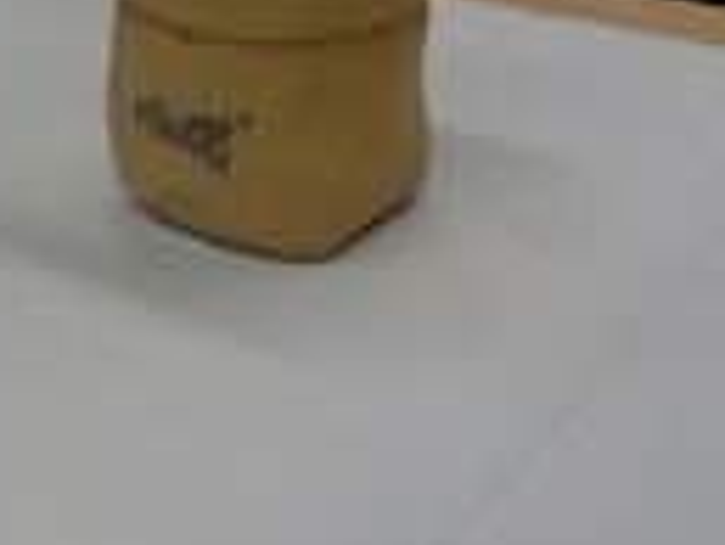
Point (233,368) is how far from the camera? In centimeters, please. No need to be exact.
27 centimeters
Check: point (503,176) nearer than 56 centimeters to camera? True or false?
True
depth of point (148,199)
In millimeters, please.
326 millimeters
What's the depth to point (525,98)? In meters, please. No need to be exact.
0.40 meters
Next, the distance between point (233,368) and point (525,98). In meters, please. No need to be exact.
0.17 meters
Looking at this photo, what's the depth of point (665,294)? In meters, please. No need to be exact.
0.29 meters
